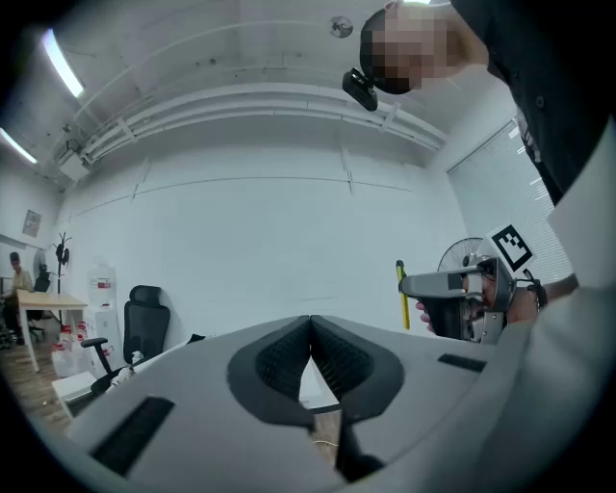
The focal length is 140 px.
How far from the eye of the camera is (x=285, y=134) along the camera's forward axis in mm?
1341

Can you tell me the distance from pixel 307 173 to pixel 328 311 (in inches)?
47.74

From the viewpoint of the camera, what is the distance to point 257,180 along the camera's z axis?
3.860ft

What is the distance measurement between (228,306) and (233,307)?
1.50 inches

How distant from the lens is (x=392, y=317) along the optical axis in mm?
1122

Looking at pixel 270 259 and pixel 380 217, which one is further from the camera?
pixel 380 217

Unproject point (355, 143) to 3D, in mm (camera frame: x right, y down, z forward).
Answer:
(555, -1227, 1475)

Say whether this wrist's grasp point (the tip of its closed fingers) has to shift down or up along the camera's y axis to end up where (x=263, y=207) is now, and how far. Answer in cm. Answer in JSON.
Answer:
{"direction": "up", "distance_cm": 37.4}

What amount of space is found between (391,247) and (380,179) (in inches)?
30.01

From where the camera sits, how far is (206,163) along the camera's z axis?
44.72 inches

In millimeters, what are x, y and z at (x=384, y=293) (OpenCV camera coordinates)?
(663, 411, 1158)

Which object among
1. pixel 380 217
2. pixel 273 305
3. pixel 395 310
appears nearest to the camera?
pixel 273 305

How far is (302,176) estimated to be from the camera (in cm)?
125.2

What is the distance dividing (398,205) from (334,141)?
1.02 m

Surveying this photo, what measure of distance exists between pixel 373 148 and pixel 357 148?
0.26 metres

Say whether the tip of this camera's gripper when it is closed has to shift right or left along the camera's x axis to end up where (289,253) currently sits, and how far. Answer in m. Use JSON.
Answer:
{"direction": "left", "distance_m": 0.160}

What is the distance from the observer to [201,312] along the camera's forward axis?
2.944 ft

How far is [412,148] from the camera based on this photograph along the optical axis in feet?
5.59

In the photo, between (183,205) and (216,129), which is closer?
(183,205)

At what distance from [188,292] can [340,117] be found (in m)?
2.02

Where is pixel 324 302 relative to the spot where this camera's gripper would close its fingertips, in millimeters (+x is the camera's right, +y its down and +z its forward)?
(113, 380, 955)

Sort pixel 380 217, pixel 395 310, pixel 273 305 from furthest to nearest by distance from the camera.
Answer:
pixel 380 217 > pixel 395 310 > pixel 273 305

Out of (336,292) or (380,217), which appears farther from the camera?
(380,217)

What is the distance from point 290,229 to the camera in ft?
3.72

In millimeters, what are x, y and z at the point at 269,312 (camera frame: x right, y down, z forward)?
(-293, 483, 985)

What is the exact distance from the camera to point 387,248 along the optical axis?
1.25m

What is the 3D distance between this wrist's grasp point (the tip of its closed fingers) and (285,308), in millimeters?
1004
